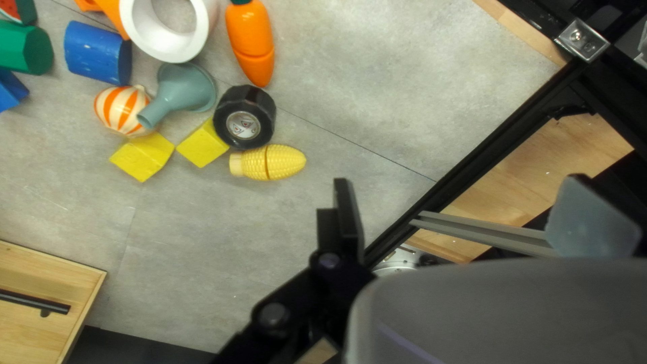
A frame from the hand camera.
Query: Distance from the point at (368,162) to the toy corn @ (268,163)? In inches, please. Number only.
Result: 4.4
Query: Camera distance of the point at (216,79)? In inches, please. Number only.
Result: 13.3
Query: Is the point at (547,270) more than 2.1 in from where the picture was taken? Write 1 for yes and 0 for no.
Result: 1
